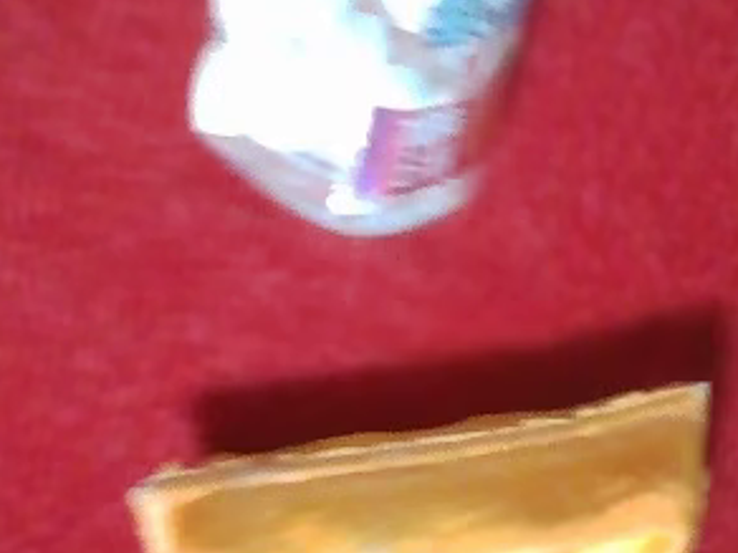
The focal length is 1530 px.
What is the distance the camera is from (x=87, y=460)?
24.5 cm

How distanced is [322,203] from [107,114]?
4.5 cm

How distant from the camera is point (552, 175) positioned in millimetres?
229

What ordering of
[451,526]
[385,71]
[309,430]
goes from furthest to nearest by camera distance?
[309,430], [451,526], [385,71]

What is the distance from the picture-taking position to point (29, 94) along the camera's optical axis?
21.8 centimetres

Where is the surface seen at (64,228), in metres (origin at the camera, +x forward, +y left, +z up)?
(0.228, 0.045, 0.007)

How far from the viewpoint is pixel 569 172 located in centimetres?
22.9

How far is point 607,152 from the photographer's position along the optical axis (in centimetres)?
22.8

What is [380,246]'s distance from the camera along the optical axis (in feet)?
0.763

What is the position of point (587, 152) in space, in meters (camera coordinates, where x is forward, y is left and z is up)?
(0.228, -0.033, 0.018)

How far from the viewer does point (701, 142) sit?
22.9cm

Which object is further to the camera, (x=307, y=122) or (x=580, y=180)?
(x=580, y=180)

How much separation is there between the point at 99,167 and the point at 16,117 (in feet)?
0.045

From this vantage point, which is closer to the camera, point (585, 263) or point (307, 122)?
point (307, 122)

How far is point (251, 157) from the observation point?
20.0cm

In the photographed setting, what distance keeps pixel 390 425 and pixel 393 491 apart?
2.4 centimetres

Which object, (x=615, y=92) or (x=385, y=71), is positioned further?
(x=615, y=92)

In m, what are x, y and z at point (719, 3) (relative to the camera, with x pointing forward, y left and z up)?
(0.219, -0.050, 0.039)

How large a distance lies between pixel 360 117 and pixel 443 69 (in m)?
0.012

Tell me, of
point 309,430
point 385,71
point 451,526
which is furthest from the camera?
point 309,430

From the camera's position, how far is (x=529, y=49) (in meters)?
0.221

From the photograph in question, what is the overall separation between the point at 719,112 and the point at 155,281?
88 millimetres
